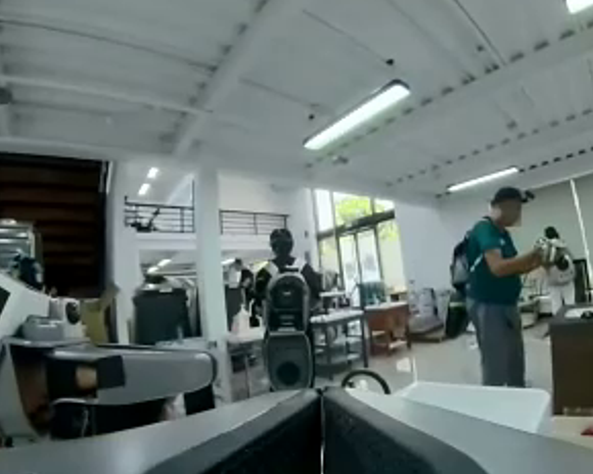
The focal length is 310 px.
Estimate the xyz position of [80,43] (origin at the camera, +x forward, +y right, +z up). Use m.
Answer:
(1.733, -1.532, 1.319)

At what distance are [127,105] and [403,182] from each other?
12.612 ft

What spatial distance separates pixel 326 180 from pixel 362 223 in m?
1.026

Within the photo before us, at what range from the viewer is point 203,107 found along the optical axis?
2.411 metres

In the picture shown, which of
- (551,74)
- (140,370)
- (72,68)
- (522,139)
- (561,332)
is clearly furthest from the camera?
(522,139)

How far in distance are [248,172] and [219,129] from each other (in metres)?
0.671

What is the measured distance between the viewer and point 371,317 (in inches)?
174.27

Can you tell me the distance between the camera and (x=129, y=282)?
3086mm

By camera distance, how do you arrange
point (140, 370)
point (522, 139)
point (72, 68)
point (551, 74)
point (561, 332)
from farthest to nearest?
1. point (522, 139)
2. point (551, 74)
3. point (72, 68)
4. point (561, 332)
5. point (140, 370)

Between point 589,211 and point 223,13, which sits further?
point 589,211

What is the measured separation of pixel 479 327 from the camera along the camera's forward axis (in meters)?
1.892

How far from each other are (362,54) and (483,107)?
172.1 cm

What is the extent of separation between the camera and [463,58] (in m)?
2.128

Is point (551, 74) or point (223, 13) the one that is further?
point (551, 74)

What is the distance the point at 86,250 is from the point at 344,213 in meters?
3.583

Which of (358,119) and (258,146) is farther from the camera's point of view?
(258,146)

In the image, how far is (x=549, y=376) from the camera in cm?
231.4

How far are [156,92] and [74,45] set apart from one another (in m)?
0.789

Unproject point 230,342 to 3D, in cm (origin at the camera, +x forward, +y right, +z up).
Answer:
(295.2, -66.3, -103.2)

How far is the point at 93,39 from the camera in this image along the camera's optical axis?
1727 millimetres

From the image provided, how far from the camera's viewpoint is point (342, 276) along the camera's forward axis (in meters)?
4.813

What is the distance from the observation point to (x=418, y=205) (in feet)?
15.376

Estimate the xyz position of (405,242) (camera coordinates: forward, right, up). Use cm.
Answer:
(506.1, 186.8, -9.2)
